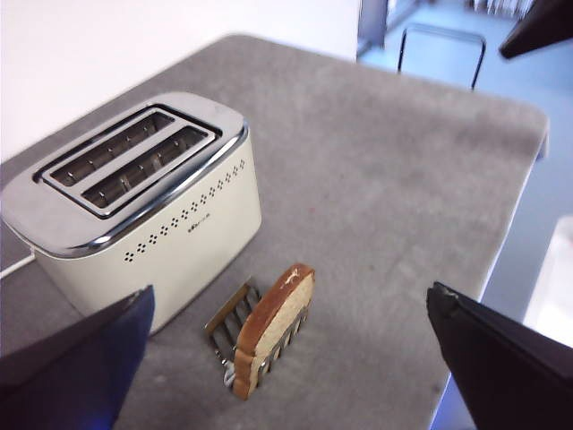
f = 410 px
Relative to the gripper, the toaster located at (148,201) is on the left.
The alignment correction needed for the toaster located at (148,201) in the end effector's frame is 13 centimetres to the left and 5 centimetres down.
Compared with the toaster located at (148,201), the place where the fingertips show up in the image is lower.
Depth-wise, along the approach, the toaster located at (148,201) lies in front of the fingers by 24 centimetres.
